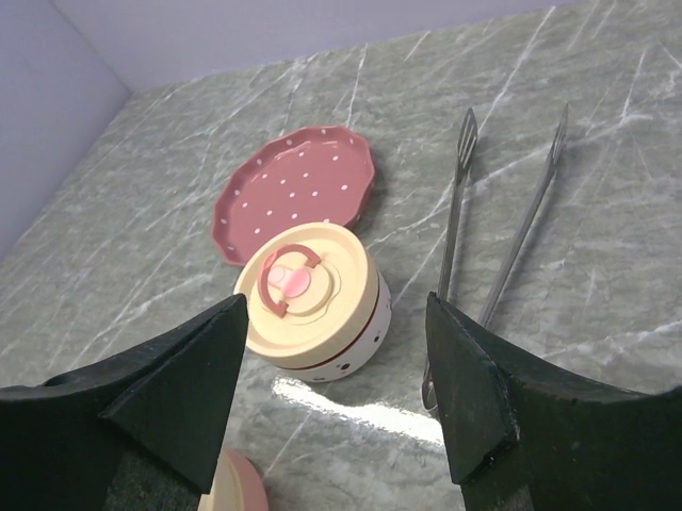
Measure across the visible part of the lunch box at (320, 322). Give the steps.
Real size: about 12.7 cm
Edge pixels: (271, 239), (351, 374)
Size in the image = sqrt((351 - 271)^2 + (374 - 239)^2) = 157 px
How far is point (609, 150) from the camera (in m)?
0.35
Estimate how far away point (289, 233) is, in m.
0.35
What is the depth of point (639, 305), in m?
0.28
